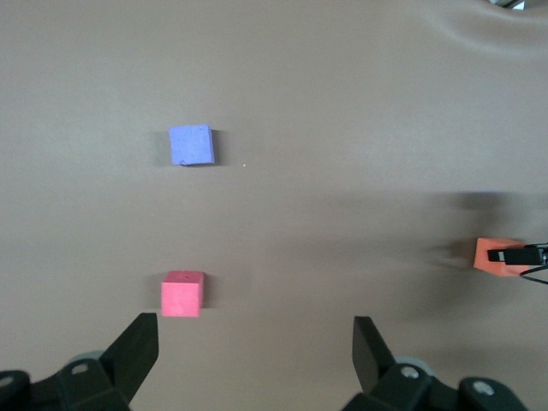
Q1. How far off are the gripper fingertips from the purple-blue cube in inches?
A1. About 16.1 inches.

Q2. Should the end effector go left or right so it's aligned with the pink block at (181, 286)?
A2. Going by the photo, left.

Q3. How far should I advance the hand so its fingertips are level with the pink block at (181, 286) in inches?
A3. Approx. 14.6 inches.

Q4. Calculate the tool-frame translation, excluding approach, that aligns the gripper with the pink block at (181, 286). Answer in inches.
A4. Go 5.7 inches to the left and 3.8 inches down.

